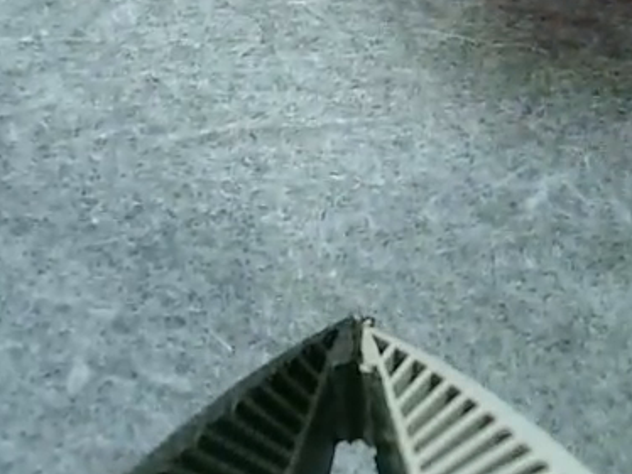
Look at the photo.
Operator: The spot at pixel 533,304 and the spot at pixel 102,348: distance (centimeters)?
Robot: 9.2 cm
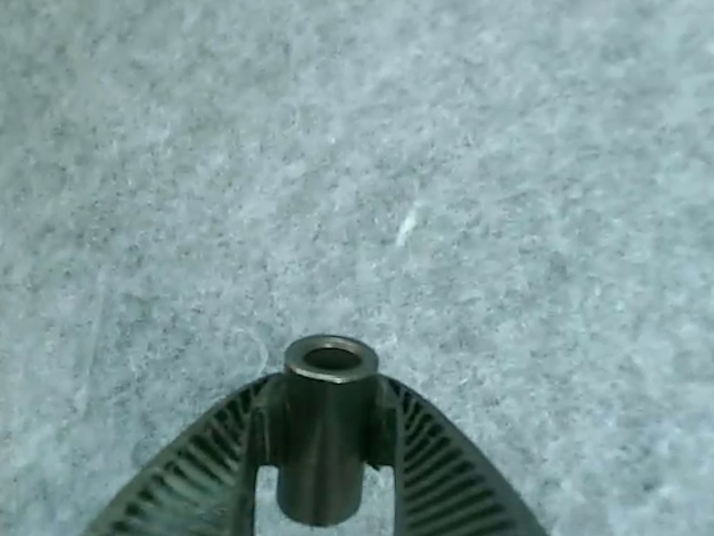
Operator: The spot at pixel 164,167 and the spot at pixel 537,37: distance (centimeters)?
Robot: 11.8 cm
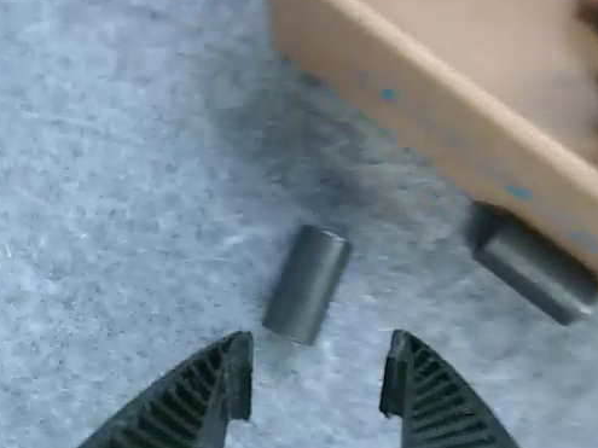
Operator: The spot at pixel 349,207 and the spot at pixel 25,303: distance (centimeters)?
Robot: 11.1 cm
